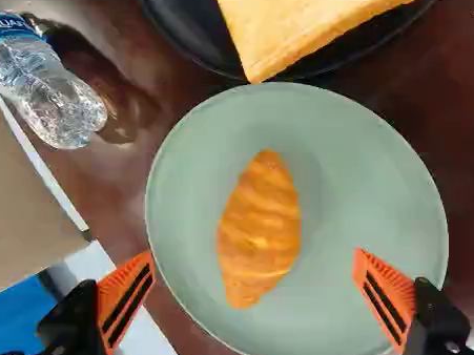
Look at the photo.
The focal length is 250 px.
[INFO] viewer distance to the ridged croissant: 185 millimeters
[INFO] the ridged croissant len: 127 millimeters
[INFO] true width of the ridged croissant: 66 millimeters
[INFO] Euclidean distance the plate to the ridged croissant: 87 millimeters
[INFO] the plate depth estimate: 185 millimeters
